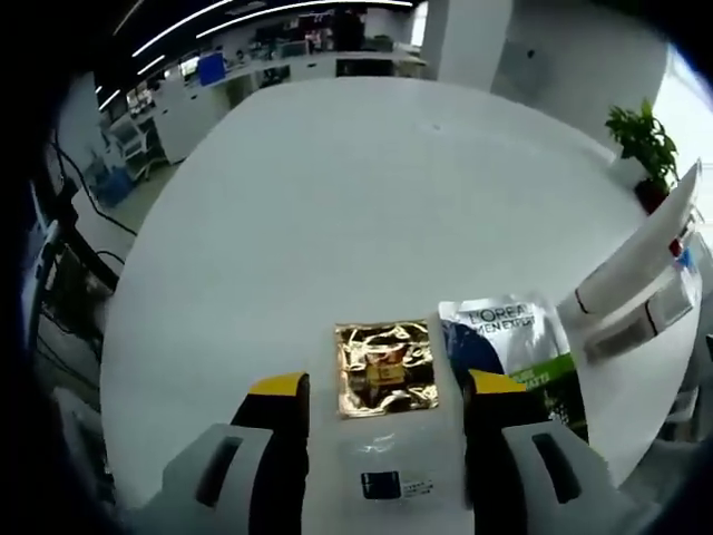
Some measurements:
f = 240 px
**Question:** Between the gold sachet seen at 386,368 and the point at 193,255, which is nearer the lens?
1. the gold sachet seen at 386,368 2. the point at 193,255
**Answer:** 1. the gold sachet seen at 386,368

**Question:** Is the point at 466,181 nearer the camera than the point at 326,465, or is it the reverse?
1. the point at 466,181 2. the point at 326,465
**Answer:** 2. the point at 326,465

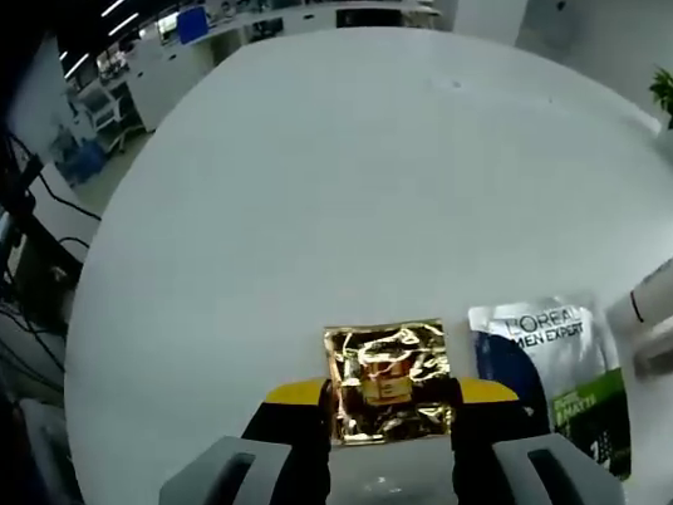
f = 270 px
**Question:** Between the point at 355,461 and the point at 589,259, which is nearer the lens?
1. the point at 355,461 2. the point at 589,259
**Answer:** 1. the point at 355,461

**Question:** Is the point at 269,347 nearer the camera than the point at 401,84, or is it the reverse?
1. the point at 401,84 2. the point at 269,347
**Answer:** 2. the point at 269,347

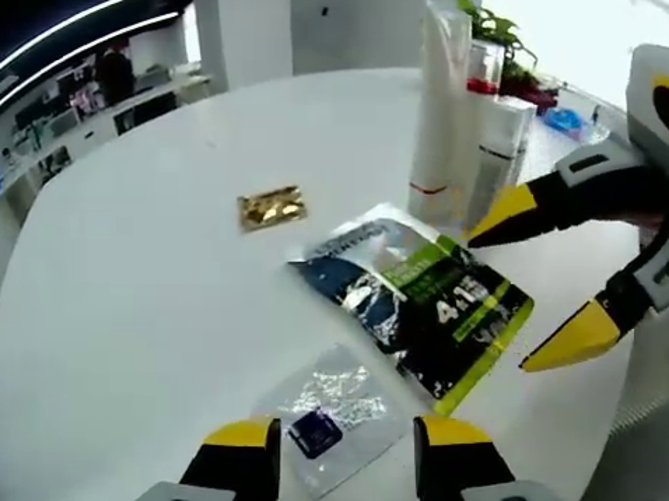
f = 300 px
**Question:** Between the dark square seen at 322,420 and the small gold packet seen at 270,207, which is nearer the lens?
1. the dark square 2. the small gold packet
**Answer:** 1. the dark square

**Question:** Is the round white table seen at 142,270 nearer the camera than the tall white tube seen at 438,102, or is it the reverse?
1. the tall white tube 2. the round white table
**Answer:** 1. the tall white tube

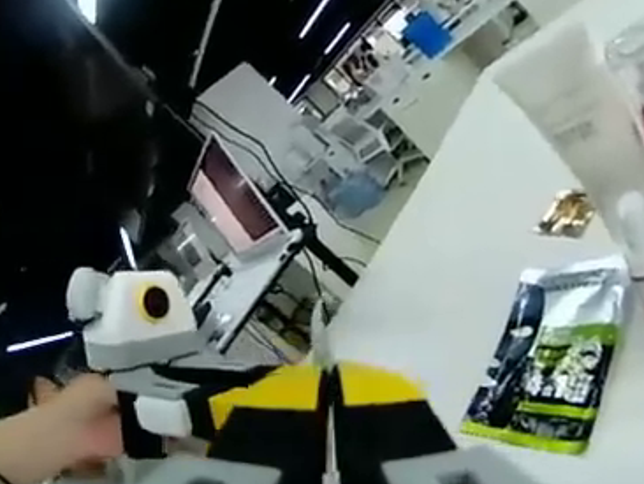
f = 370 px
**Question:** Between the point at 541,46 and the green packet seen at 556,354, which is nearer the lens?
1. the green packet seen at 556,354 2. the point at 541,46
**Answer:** 2. the point at 541,46

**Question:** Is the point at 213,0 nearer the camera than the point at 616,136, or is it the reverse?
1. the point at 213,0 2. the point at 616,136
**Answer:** 2. the point at 616,136

